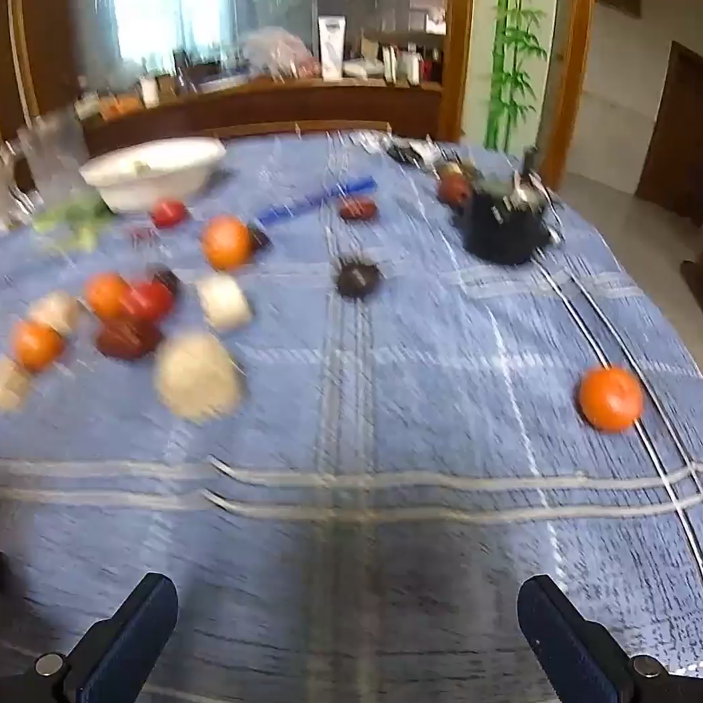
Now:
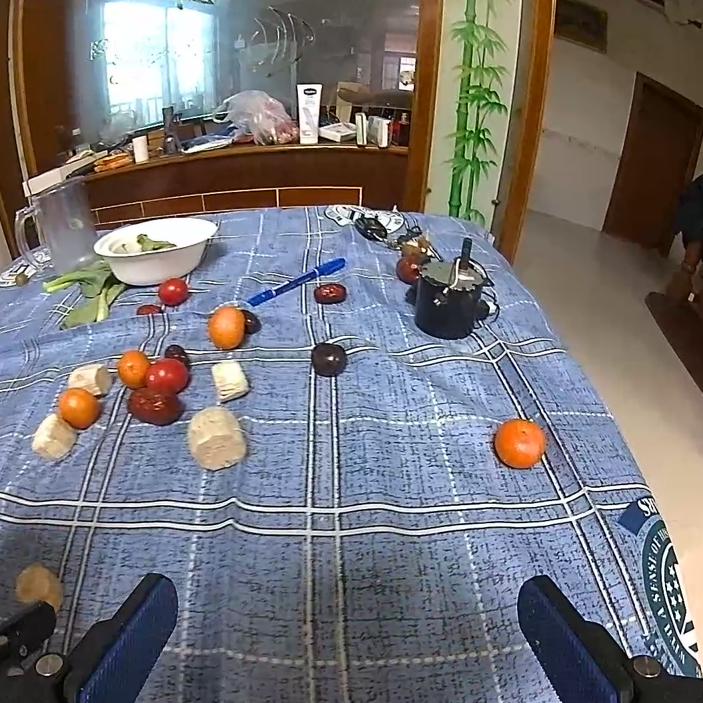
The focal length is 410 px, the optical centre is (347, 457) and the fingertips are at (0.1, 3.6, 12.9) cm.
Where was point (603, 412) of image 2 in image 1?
[693, 369]
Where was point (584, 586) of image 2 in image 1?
[695, 601]
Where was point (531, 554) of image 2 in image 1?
[634, 555]
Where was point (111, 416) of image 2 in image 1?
[75, 353]
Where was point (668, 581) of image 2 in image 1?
out of view
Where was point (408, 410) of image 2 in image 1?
[463, 346]
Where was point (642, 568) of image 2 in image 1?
out of view
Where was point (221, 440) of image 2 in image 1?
[205, 378]
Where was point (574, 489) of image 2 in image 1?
[677, 466]
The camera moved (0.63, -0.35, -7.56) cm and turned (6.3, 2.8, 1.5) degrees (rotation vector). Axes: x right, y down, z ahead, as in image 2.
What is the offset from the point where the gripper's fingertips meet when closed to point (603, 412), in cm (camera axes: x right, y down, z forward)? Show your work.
Match in image 1: (693, 369)
Lens distortion: too large to triangulate
Depth ≈ 27.4 cm
Right of the camera ≈ 20.0 cm
Down from the camera ≈ -3.5 cm
Offset = (right, down, depth) - fingertips = (20.0, -3.5, 27.4) - (0.1, 3.6, 12.9) = (19.9, -7.1, 14.5) cm
Would closing now pinch that exact spot? no
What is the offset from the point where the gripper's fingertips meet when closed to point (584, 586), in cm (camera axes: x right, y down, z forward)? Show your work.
Match in image 1: (695, 601)
Lens distortion: too large to triangulate
Depth ≈ 18.7 cm
Right of the camera ≈ 12.8 cm
Down from the camera ≈ 7.0 cm
Offset = (right, down, depth) - fingertips = (12.8, 7.0, 18.7) - (0.1, 3.6, 12.9) = (12.7, 3.4, 5.8) cm
Would closing now pinch that exact spot? no
